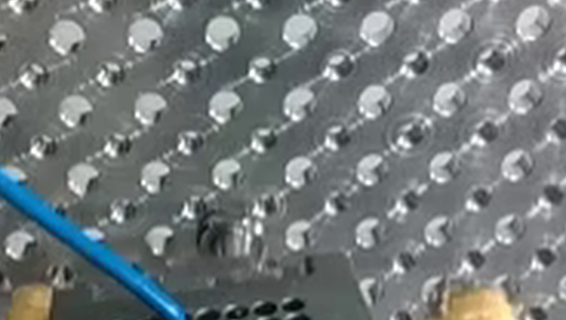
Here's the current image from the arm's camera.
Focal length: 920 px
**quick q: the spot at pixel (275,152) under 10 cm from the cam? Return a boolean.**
False

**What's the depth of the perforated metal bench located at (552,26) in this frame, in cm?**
29.0 cm.

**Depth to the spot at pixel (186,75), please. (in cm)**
28.7 cm.

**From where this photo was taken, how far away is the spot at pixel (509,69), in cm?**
29.4 cm.

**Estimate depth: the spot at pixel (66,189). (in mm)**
298 mm.

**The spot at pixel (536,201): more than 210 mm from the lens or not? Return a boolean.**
True

